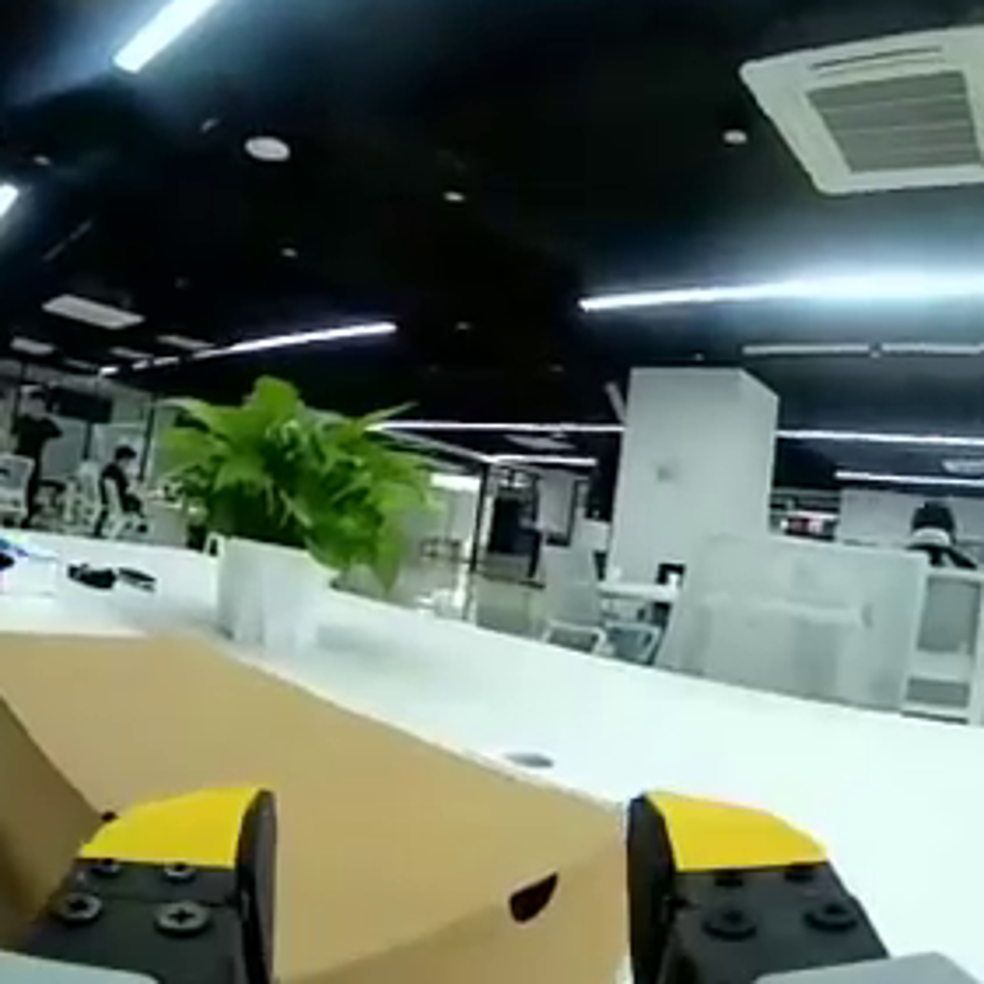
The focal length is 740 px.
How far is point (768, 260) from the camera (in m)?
3.46
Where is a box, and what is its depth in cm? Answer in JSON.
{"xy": [453, 891], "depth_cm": 15.9}
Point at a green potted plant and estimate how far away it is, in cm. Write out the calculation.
Location: (306, 495)
Edge pixels: (212, 533), (417, 461)
Apparent span = sqrt((417 - 212)^2 + (533 - 461)^2) = 217 px
Actual span: about 27.4 cm
Depth = focal length * actual span / apparent span = 740 * 27.4 / 217 = 93.4 cm
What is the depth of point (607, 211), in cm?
342.6
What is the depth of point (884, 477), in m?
5.07
